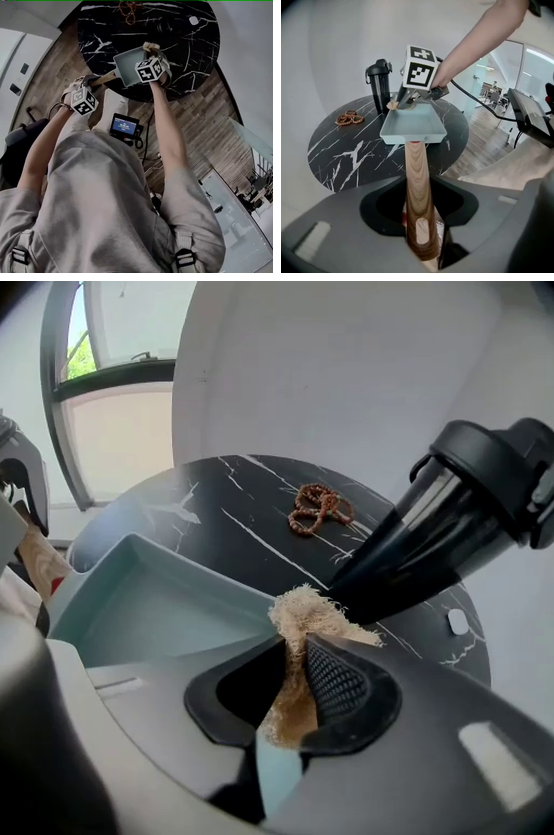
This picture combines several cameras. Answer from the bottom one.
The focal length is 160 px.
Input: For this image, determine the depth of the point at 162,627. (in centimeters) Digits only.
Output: 12
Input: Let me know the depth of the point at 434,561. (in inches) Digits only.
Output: 3
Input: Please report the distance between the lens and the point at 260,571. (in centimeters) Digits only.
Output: 18
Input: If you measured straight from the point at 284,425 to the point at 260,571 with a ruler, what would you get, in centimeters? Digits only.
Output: 57
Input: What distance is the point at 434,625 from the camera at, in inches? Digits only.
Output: 7
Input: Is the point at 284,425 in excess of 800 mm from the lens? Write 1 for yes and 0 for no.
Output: 0
